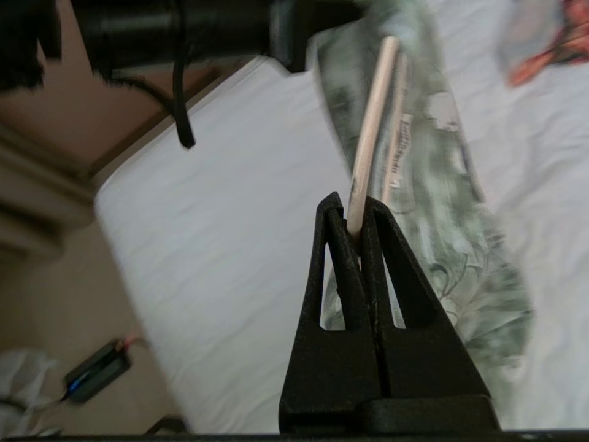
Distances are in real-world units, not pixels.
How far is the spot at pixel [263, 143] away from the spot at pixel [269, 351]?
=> 384 mm.
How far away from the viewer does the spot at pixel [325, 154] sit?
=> 724 mm.
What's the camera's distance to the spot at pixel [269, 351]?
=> 628 mm.
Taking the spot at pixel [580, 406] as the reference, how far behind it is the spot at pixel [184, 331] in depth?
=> 226 mm.
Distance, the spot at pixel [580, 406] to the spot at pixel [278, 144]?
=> 618 mm.
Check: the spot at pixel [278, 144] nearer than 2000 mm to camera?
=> Yes.
